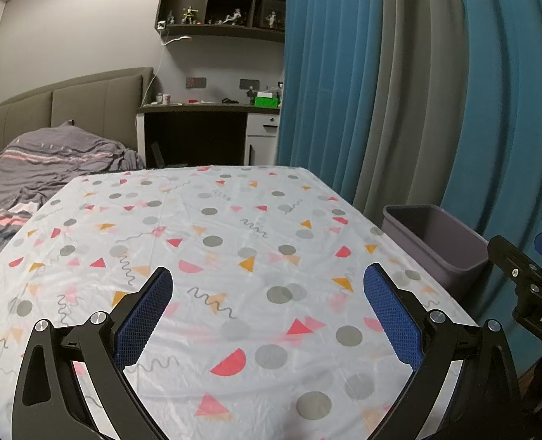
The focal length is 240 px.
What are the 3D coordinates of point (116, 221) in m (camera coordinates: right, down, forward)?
(-0.297, 0.007, 0.385)

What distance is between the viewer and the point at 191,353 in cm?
19.9

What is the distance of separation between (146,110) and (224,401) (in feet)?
4.93

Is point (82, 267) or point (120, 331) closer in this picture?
point (120, 331)

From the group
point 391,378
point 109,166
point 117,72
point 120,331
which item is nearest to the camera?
point 120,331

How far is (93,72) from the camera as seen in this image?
1260 mm

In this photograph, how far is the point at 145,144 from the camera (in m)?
1.31

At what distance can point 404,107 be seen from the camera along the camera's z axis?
52.0 centimetres

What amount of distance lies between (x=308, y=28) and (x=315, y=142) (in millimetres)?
659

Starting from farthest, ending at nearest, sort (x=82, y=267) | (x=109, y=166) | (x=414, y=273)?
(x=109, y=166), (x=414, y=273), (x=82, y=267)

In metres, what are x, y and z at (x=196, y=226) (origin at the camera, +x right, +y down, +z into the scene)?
(-0.133, 0.013, 0.410)

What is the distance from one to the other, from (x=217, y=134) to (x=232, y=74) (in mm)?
646

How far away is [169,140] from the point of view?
159.4 centimetres

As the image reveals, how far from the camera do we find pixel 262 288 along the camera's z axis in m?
0.30

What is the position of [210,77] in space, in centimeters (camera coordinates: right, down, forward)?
(-50.9, -118.6, 167.2)

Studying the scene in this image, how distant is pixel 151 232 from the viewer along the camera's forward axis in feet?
1.23

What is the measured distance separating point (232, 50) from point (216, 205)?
5.870ft

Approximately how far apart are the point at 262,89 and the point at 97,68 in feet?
5.00

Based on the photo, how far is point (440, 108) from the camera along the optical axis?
431 millimetres

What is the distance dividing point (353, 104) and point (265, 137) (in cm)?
87.7

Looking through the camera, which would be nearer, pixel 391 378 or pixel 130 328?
pixel 130 328

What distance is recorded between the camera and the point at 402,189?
0.61m

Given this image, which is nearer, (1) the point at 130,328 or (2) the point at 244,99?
(1) the point at 130,328
